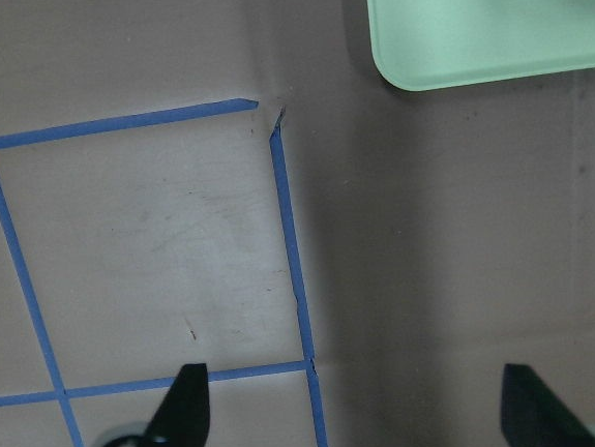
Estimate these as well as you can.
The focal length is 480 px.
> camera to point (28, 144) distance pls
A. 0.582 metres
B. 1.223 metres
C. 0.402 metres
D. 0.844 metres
C
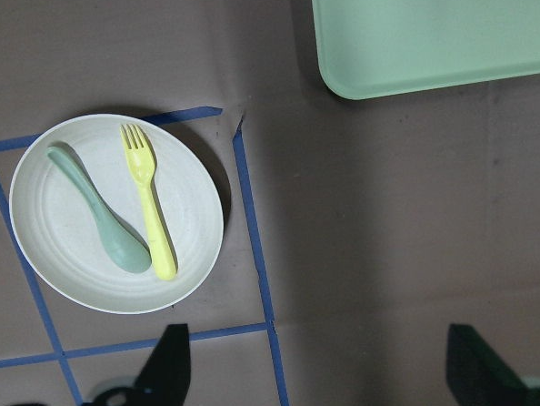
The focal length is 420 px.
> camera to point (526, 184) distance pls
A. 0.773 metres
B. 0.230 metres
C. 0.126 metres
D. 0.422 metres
D
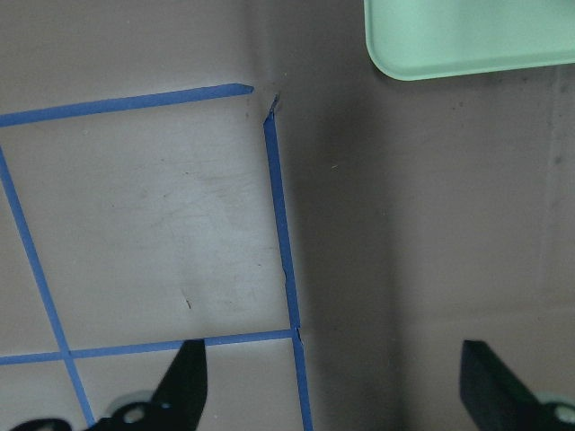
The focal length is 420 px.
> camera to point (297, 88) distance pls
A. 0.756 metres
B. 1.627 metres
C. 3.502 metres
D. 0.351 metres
D
